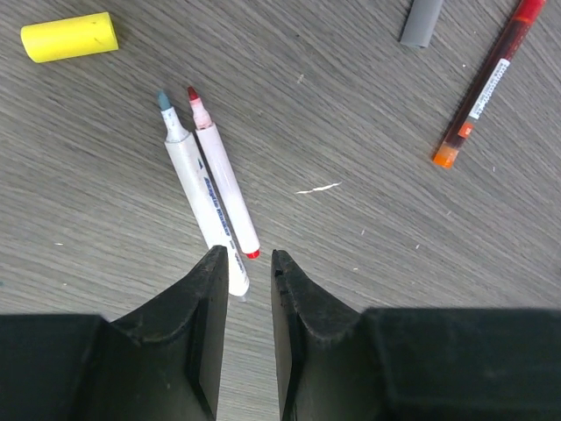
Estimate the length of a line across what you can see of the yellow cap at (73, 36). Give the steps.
True size ≈ 3.1 cm
Edge pixels: (24, 45), (113, 30)
Size in the image = √((113 - 24)² + (45 - 30)²) = 90 px
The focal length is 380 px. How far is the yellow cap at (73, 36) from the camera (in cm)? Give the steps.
Distance from the camera = focal length × true size / size in the image = 380 × 3.1 / 90 = 13.1 cm
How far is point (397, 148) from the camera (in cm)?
19.8
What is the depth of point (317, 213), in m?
0.20
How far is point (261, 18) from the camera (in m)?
0.15
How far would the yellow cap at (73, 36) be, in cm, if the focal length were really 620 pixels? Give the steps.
Distance from the camera = focal length × true size / size in the image = 620 × 3.1 / 90 = 21.4 cm
